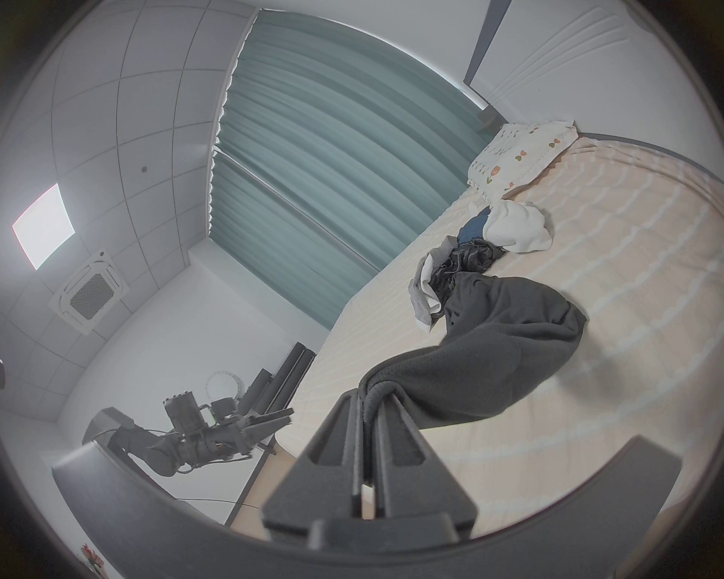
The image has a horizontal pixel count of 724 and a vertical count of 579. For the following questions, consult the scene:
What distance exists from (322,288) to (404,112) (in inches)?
86.88

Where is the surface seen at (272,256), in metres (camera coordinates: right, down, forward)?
(-1.257, -0.468, 2.601)

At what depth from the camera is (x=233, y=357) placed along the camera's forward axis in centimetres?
259.4

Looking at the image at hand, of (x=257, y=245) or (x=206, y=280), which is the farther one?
(x=206, y=280)

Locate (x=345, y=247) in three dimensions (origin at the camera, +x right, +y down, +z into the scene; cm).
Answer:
(-16.7, -45.8, 209.3)

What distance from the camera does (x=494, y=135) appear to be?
37.20 inches

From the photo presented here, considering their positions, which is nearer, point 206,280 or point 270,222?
point 270,222

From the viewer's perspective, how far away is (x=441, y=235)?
96.8 cm

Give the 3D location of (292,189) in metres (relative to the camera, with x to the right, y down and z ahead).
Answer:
(-0.719, -1.040, 1.841)

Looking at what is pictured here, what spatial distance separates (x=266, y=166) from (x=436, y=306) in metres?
2.18

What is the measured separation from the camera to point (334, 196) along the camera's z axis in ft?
5.78

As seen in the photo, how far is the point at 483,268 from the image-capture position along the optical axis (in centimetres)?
48.4

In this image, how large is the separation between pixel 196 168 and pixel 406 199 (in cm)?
255.7

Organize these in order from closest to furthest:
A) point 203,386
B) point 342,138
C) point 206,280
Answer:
point 342,138 < point 203,386 < point 206,280

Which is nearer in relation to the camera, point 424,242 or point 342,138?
point 424,242

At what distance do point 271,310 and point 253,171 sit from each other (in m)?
2.00

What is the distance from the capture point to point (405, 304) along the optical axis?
32.34 inches

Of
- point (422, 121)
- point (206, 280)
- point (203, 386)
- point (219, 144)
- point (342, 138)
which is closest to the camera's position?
point (422, 121)

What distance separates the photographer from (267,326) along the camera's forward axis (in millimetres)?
2951

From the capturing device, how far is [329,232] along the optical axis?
79.95 inches

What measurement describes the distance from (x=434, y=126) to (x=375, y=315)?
56.43 inches

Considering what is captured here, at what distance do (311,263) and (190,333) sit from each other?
7.362ft

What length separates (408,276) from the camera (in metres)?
1.03
